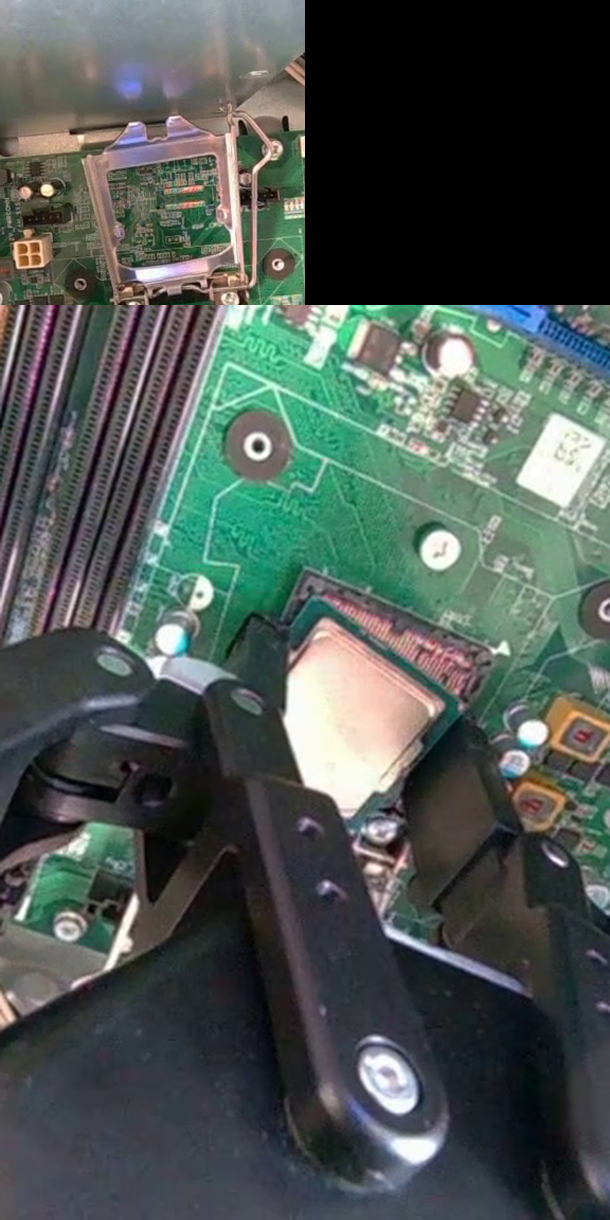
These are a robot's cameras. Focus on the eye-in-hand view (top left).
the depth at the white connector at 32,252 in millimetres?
147 mm
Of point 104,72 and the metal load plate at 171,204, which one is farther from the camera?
The metal load plate at 171,204
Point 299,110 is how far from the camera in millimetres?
167 mm
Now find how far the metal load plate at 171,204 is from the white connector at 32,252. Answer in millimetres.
53 mm
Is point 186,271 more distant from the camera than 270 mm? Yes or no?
No
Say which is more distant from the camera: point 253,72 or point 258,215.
Point 258,215
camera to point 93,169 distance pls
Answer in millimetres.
132 mm
